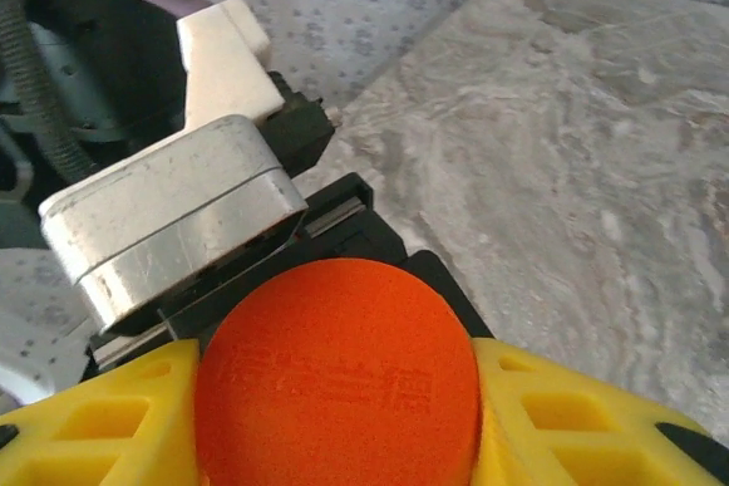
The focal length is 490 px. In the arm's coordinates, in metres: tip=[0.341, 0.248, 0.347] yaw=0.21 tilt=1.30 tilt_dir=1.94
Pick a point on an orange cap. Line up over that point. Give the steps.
Orange cap: at (336, 378)
Spot straight below the gripper: (334, 370)
Gap right in the picture: about 0.007 m
Gap up in the picture: about -0.009 m
Picture right, in the arm's axes = (cos(yaw), sin(yaw)) = (cos(0.21), sin(0.21)) = (0.978, 0.208)
Picture up, in the arm's axes = (-sin(yaw), cos(yaw)) = (-0.208, 0.978)
Move = gap right * picture right + gap up * picture up = 0.007 * (0.978, 0.208) + (-0.009) * (-0.208, 0.978) = (0.009, -0.007) m
Goal = tip + move = (0.341, 0.248) + (0.009, -0.007) = (0.350, 0.241) m
Length of the move = sqrt(0.009^2 + (-0.007)^2) = 0.011 m
Lined up already (within 0.02 m)? 0.011 < 0.02, so yes
